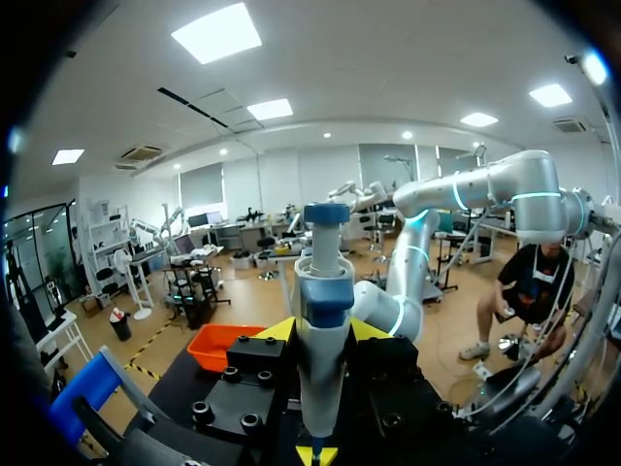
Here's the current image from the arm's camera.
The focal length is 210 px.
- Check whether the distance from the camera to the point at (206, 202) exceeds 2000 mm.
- yes
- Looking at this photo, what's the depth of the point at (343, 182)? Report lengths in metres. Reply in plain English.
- Looking through the camera, the point at (343, 182) is about 4.965 m away.
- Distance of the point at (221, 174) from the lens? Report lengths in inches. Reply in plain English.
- Measured from the camera, the point at (221, 174) is 188.2 in away.
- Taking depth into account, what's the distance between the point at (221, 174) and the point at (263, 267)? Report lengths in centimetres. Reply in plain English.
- The vector from the point at (221, 174) to the point at (263, 267) has a length of 296.8 cm.
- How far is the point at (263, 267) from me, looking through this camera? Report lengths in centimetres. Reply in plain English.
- From the lens, the point at (263, 267) is about 366.4 cm away.
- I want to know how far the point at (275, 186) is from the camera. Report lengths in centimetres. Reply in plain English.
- In this image, the depth of the point at (275, 186) is roughly 493.8 cm.
